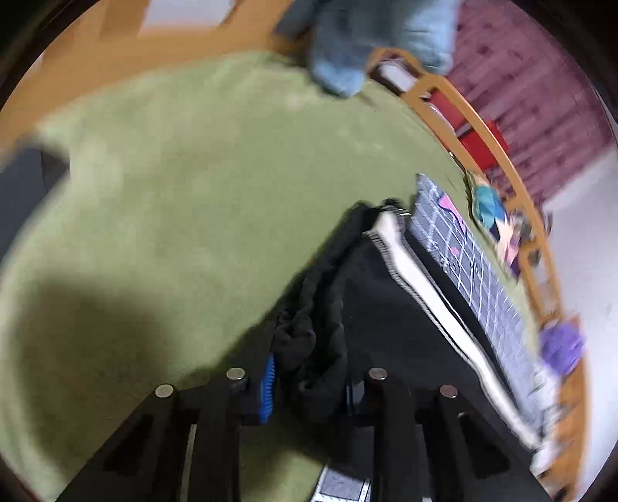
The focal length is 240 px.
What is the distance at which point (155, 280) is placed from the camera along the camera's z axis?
9.2 cm

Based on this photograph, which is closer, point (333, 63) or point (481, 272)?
point (333, 63)

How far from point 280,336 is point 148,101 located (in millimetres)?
196

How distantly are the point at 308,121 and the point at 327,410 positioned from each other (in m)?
0.28

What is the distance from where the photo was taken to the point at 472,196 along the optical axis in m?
0.64

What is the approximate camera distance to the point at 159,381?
0.08 meters

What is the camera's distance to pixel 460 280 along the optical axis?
11.25 inches

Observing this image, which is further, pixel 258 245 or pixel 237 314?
pixel 258 245

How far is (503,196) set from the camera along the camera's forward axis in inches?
53.62

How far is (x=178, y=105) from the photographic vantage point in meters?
0.14

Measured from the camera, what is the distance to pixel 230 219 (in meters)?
0.13

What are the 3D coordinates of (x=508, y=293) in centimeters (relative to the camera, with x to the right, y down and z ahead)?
(69.9, 8.8, 58.8)

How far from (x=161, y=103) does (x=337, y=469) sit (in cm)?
28.1

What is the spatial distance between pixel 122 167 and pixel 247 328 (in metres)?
0.12

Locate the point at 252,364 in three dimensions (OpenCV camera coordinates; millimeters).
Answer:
(-19, 36, 81)

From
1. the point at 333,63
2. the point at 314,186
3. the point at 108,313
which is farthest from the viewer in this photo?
the point at 333,63

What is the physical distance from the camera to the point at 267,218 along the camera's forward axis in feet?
0.49

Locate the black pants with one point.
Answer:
(390, 309)
